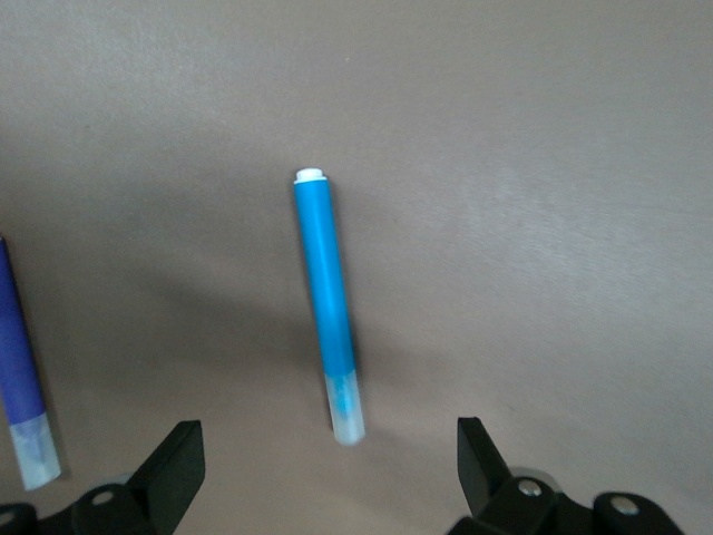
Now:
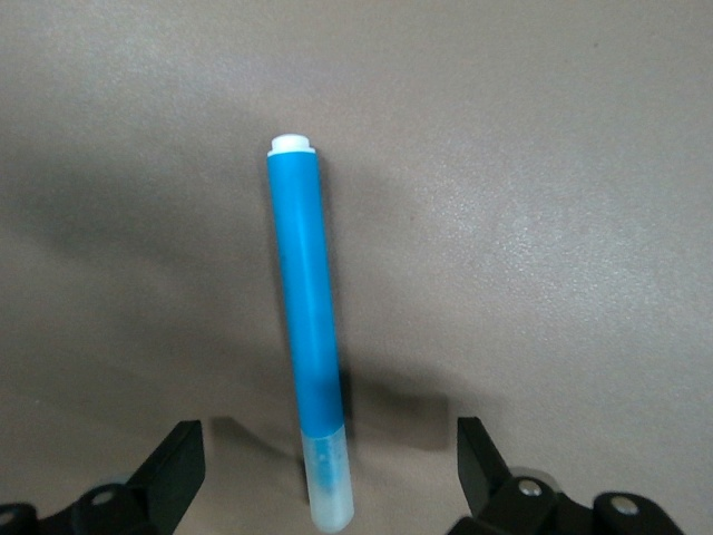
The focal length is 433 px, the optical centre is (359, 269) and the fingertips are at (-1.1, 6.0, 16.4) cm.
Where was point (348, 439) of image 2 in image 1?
[358, 381]
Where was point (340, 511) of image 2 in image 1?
[354, 430]
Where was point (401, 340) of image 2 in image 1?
[394, 309]
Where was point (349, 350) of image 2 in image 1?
[356, 317]
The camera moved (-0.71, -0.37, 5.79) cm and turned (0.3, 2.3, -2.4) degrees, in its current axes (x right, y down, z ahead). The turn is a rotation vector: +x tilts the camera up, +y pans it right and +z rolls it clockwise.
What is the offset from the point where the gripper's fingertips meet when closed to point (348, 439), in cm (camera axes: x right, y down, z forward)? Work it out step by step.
Match in image 1: (358, 381)
Lens distortion: small
Corrected for the turn = (358, 381) rotated by (-0.3, -2.3, 2.4) degrees = (336, 383)
Disparity in y = 383 - 439 = -56 px
Pixels from centre = 383 - 269 = 114 px
Depth = (focal length * move down - pixels from centre * move ahead) / disparity = (433 * (-0.37) - 114 * 5.79) / (-56) = (-160.21 - 660.06) / (-56) = -820.27 / (-56) = 14.6 cm
Right of the camera = (x - centre x) * depth / focal length = (348 - 359) * 14.6 / 433 = -0.4 cm
Down from the camera = (y - centre y) * depth / focal length = (439 - 269) * 14.6 / 433 = 5.7 cm
Offset = (right, down, depth) - fingertips = (-0.4, 5.7, 14.6) - (-1.1, 6.0, 16.4) = (0.7, -0.3, -1.8) cm
Would closing now pinch that exact spot? yes
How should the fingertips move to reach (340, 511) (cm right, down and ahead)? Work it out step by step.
Match in image 1: (354, 430)
Lens distortion: small
Corrected for the turn = (354, 430) rotated by (-0.3, -2.3, 2.4) degrees = (330, 432)
Disparity in y = 432 - 511 = -79 px
Pixels from centre = 432 - 269 = 163 px
Depth = (focal length * move down - pixels from centre * move ahead) / disparity = (433 * (-0.37) - 163 * 5.79) / (-79) = (-160.21 - 943.77) / (-79) = -1103.98 / (-79) = 14.0 cm
Right of the camera = (x - centre x) * depth / focal length = (340 - 359) * 14.0 / 433 = -0.6 cm
Down from the camera = (y - centre y) * depth / focal length = (511 - 269) * 14.0 / 433 = 7.8 cm
Offset = (right, down, depth) - fingertips = (-0.6, 7.8, 14.0) - (-1.1, 6.0, 16.4) = (0.5, 1.8, -2.4) cm
Would closing now pinch that exact spot? maybe
